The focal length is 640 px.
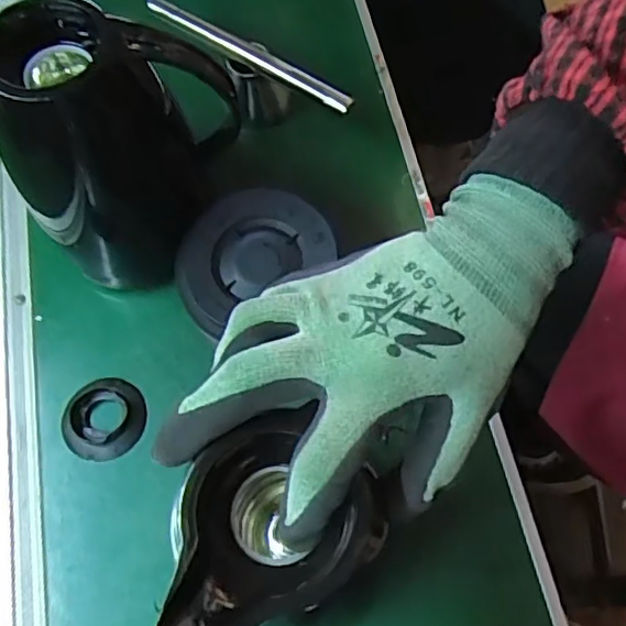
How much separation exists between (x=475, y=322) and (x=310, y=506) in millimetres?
97

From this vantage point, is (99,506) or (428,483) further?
(99,506)

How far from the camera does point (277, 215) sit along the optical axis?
1.525ft

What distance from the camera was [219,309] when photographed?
441mm

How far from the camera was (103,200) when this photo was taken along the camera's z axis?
17.18 inches

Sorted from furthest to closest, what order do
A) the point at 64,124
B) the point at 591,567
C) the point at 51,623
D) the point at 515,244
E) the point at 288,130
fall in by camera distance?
the point at 591,567 > the point at 288,130 > the point at 51,623 > the point at 64,124 > the point at 515,244

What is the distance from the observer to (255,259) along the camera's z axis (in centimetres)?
46.2

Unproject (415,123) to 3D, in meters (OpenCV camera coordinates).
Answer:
(0.205, -0.379, 1.282)

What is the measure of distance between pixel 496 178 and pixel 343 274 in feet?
0.249

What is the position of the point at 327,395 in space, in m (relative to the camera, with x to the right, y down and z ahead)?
(0.006, 0.033, 0.256)

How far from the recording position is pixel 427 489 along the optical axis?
10.67 inches

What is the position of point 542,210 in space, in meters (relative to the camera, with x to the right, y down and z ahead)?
(0.093, -0.041, 0.258)

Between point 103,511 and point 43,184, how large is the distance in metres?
0.226

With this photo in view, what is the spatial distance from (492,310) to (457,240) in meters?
0.033

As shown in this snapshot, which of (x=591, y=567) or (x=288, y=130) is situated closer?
(x=288, y=130)

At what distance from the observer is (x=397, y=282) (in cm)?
26.5

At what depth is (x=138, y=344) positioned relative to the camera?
1.665 ft

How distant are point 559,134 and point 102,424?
364 mm

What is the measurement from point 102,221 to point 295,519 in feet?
0.926

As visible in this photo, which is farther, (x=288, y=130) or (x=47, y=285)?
(x=288, y=130)

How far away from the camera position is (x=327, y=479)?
0.802 ft

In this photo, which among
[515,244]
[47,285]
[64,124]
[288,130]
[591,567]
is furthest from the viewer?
[591,567]

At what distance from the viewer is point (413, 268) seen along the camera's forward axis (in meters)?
0.267
